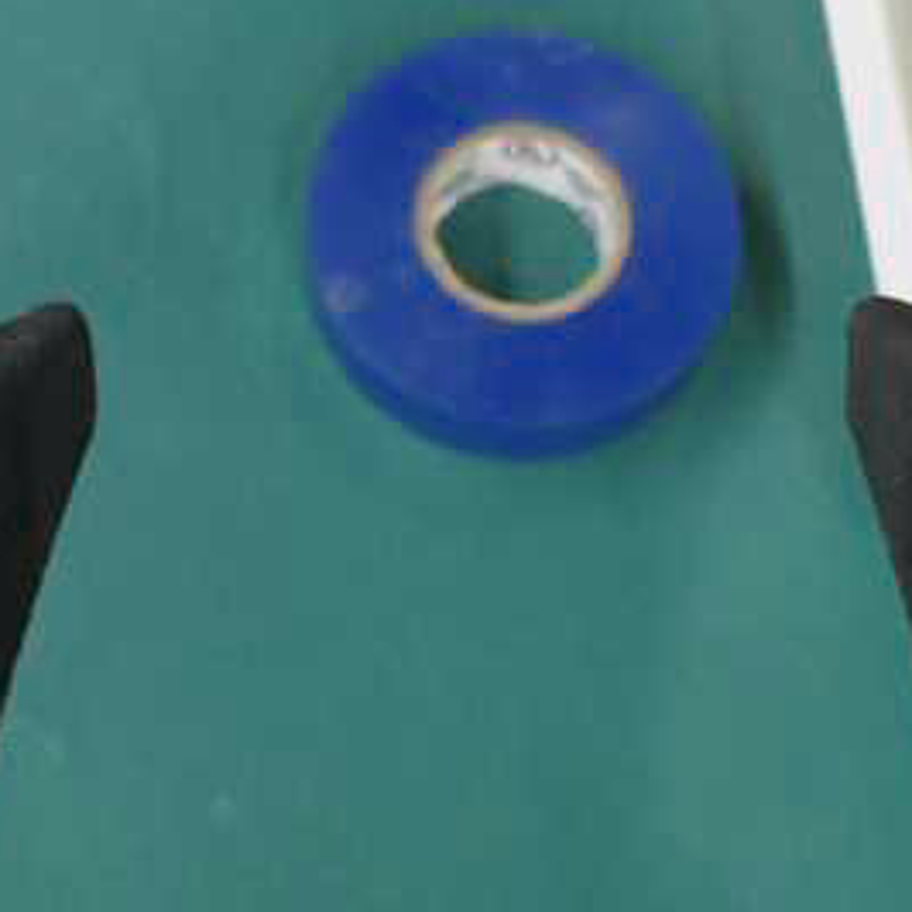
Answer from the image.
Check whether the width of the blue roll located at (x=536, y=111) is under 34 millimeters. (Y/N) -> N.
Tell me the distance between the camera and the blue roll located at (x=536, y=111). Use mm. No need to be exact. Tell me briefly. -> About 386 millimeters.
